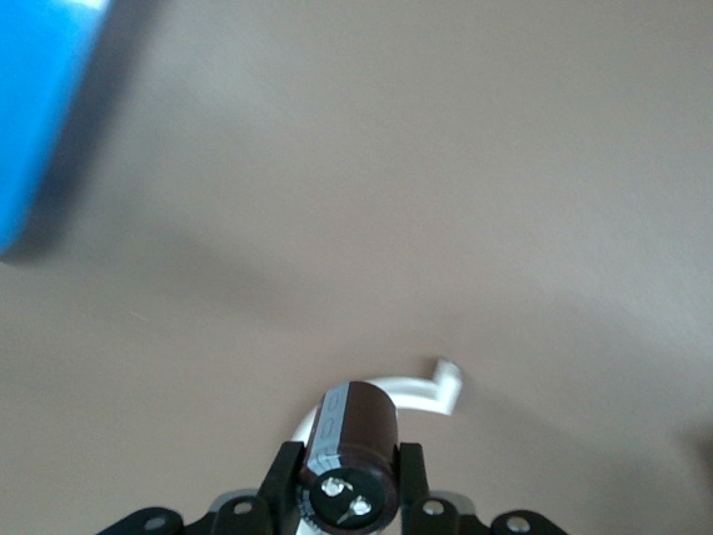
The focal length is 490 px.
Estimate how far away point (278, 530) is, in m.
0.12
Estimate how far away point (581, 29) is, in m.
0.27
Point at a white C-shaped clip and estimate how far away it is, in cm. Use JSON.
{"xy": [408, 399], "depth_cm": 29.9}
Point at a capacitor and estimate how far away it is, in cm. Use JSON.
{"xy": [352, 444], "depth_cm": 13.6}
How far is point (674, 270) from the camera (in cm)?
29.8
